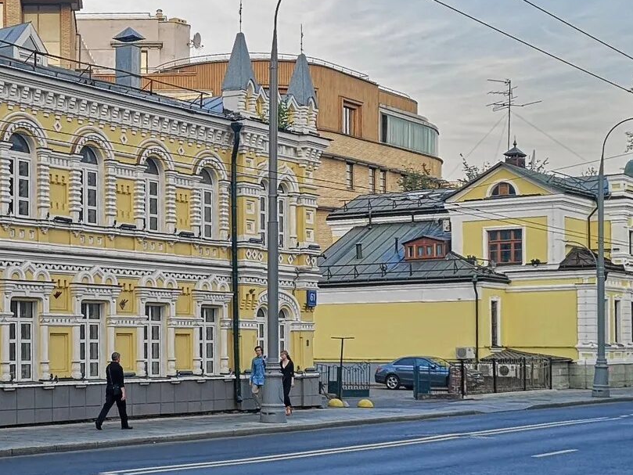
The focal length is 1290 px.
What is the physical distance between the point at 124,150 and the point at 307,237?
861 centimetres

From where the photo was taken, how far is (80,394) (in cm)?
2958

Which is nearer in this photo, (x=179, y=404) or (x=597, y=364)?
(x=179, y=404)

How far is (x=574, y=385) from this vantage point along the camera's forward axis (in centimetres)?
5901

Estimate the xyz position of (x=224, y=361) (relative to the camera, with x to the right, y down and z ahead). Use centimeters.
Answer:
(-249, 338, 3488)

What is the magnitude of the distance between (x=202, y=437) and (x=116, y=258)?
602 cm

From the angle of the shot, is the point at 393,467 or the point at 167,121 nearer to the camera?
the point at 393,467

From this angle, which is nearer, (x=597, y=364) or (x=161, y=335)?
(x=161, y=335)

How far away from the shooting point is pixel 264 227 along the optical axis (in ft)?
121

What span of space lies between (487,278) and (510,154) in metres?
9.27

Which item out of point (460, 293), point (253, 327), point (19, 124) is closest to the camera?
point (19, 124)

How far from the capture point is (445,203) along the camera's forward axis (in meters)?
61.8

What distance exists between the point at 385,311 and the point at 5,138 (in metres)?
33.6

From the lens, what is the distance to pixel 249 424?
29.7 meters

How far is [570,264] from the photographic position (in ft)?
194

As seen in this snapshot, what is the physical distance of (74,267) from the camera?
29.6 m

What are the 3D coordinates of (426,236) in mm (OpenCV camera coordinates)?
(5165, -37, 61370)

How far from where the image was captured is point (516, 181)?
60691 millimetres

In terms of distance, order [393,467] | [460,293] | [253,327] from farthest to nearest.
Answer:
[460,293]
[253,327]
[393,467]

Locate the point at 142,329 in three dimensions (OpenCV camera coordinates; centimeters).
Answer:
(-431, 230, 3176)

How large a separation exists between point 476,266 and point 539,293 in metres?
3.54

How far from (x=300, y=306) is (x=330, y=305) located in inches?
925

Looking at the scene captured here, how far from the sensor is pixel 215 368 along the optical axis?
34614 mm
